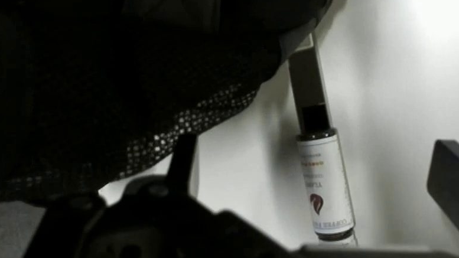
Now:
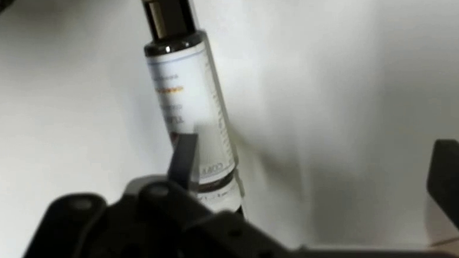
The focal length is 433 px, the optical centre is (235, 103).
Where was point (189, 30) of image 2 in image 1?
[326, 127]
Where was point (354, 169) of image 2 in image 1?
[446, 235]
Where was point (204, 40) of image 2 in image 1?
[336, 134]
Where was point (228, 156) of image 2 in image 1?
[349, 216]
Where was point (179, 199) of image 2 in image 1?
on the gripper
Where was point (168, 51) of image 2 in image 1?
[313, 137]
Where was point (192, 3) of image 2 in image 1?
[328, 109]
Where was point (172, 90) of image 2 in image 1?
[315, 163]
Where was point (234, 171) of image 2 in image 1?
[353, 229]
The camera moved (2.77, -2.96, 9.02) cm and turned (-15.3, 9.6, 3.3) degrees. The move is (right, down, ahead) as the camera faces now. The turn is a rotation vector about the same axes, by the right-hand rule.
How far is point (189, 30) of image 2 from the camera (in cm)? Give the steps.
Match in image 1: (326, 127)
Lens distortion: small
Without the rotation = (326, 127) rotated by (15.3, -9.6, -3.3) degrees = (251, 7)
Shift in x = 251 - 189 = 62 px
Pixels from centre = 251 - 235 = 16 px
Depth = (focal length * move right - pixels from centre * move ahead) / shift = (433 * 2.77 - 16 * 9.02) / 62 = (1199.41 - 144.32) / 62 = 1055.09 / 62 = 17.0 cm
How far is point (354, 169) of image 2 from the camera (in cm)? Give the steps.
Match in image 1: (446, 235)
Lens distortion: small
Without the rotation = (446, 235) rotated by (15.3, -9.6, -3.3) degrees = (359, 102)
Shift in y = 102 - 169 = -67 px
Pixels from centre = 102 - 103 = -1 px
Depth = (focal length * move down - pixels from centre * move ahead) / shift = (433 * (-2.96) - (-1) * 9.02) / (-67) = (-1281.68 - (-9.02)) / (-67) = -1272.66 / (-67) = 19.0 cm
